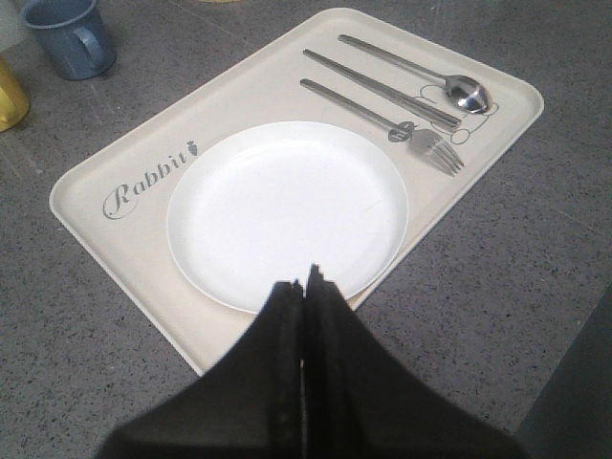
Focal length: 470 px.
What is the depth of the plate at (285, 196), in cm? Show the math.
Physical size ≈ 18.2 cm
Edges: (168, 232), (407, 195)
Size in the image = √((407 - 168)² + (232 - 195)²) = 242 px
Depth = focal length × physical size / size in the image = 470 × 18.2 / 242 = 35.3 cm
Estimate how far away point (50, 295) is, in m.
0.346
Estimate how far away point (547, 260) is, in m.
0.340
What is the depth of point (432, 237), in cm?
35.7
